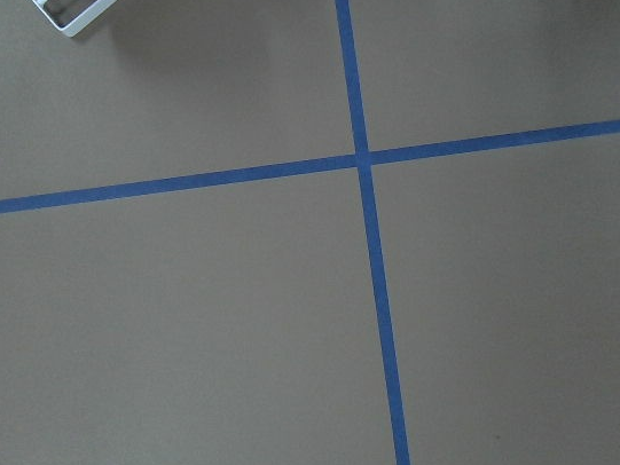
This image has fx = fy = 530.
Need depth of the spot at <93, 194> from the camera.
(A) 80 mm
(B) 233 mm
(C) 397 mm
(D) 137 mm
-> (C)
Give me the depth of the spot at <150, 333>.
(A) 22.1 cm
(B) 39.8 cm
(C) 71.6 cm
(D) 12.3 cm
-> (B)
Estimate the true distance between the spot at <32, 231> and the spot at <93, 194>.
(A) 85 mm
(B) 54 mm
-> (B)
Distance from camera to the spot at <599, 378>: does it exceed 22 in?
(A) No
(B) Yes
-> (A)
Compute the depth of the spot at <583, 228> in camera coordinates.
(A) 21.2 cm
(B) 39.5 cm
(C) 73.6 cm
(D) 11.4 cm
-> (B)
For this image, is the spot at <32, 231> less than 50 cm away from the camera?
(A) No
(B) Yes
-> (B)
